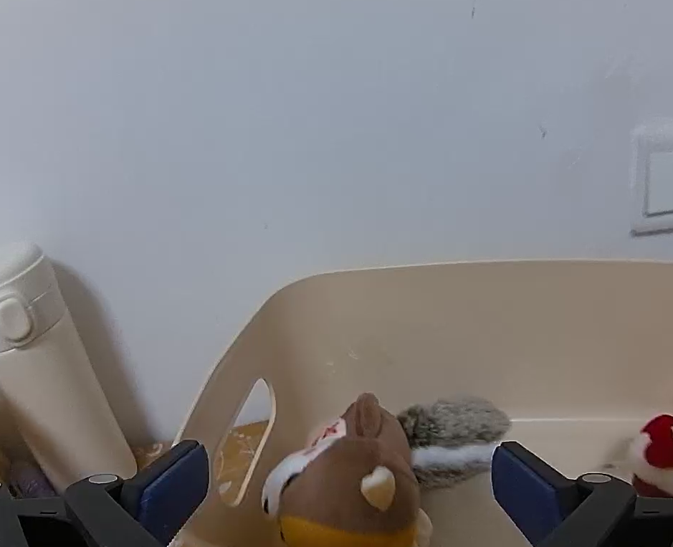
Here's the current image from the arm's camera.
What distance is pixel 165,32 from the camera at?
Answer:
About 27.7 cm.
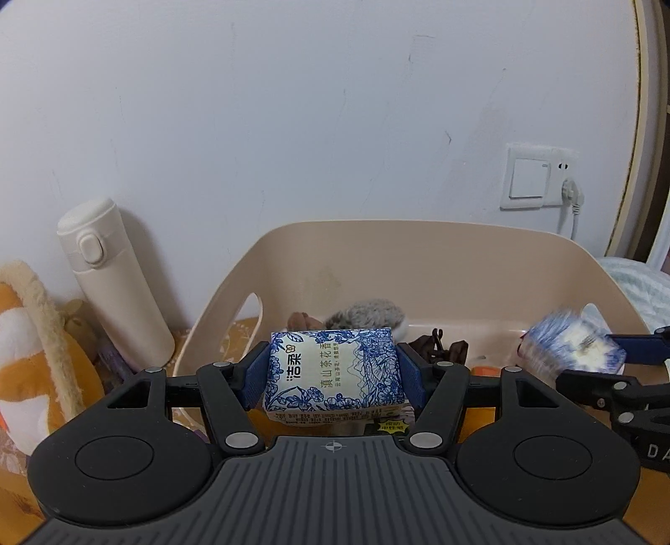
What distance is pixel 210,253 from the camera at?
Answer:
About 30.1 cm.
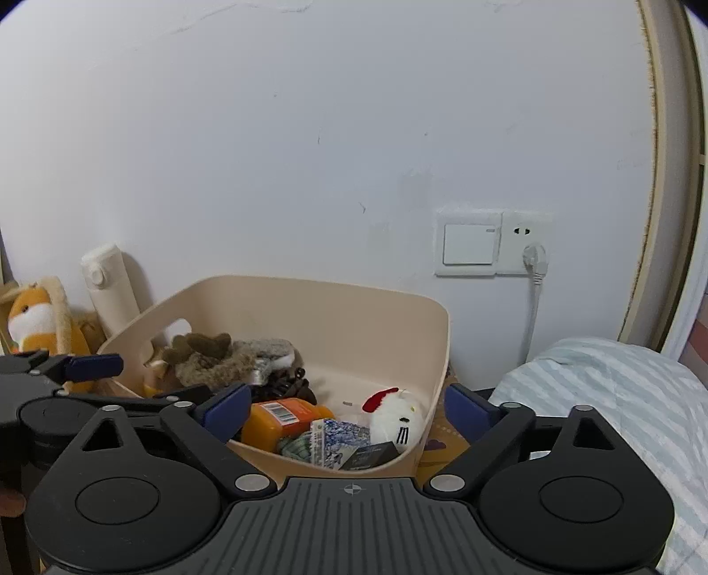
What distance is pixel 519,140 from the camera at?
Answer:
About 33.3 cm.
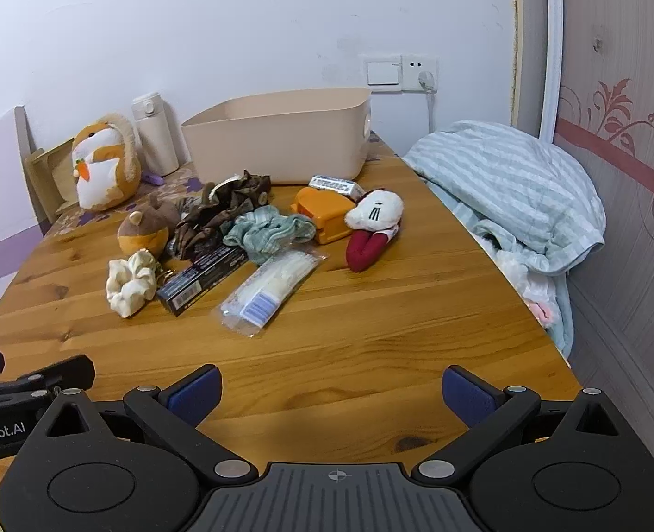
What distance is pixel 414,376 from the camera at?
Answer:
About 24.0 cm.
